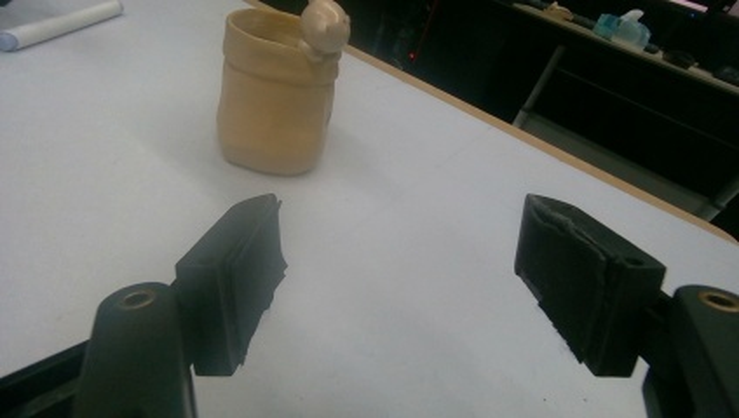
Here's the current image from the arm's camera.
| pixel of the cup | (274, 96) |
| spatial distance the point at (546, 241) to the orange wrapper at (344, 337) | not visible |
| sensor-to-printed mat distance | not in view |
